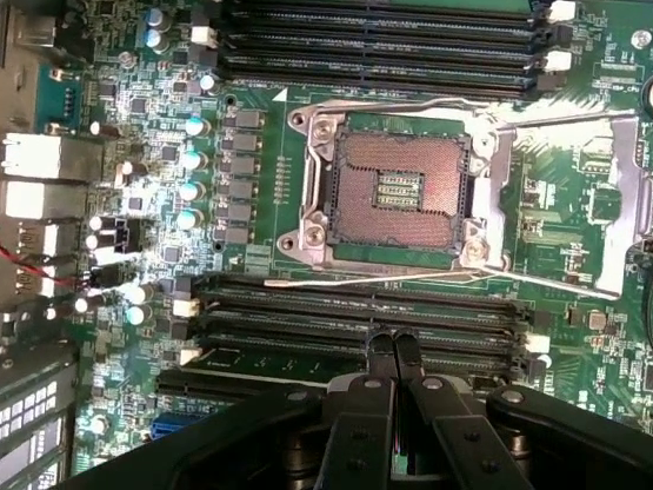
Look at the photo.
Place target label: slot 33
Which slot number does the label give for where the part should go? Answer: The label says it should go in slot 33.
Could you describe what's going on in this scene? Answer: A black two-fingered gripper reaches in from the bottom over a computer circuit board. The board has a socket in a metal frame with its lever arms open, and rows of long dark slots above and below it. Ports and connectors line the left side.
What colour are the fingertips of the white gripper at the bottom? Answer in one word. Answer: Black.
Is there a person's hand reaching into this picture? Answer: No, there isn't.
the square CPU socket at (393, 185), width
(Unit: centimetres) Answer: 5.8 cm or so.
